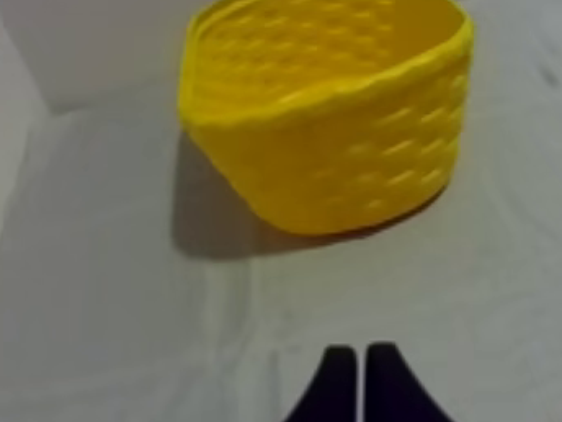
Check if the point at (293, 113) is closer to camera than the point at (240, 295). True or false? true
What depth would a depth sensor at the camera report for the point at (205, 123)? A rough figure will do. ~36 centimeters
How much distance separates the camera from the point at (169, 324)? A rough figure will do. ~41 centimeters
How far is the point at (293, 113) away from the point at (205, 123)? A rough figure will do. ~5 centimeters
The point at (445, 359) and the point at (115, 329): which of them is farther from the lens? the point at (115, 329)
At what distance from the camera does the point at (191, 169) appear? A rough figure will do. ~55 centimeters
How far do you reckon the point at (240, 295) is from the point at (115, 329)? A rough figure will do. ~9 centimeters
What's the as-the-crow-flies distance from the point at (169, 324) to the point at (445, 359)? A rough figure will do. ~18 centimeters
